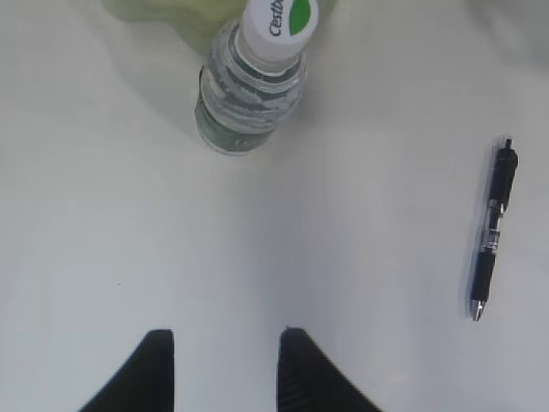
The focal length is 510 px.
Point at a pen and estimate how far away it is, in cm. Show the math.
Location: (505, 156)
Endpoints: (476, 320), (510, 139)
Apparent span = √((510 − 476)² + (320 − 139)²) = 184 px
Actual span ≈ 14.8 cm
Distance = focal length × actual span ÷ apparent span = 510 × 14.8 ÷ 184 = 41.0 cm
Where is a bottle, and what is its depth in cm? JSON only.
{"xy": [254, 70], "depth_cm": 25.4}
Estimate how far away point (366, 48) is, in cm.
41.2
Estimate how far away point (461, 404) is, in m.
0.404
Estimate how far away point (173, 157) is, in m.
0.394
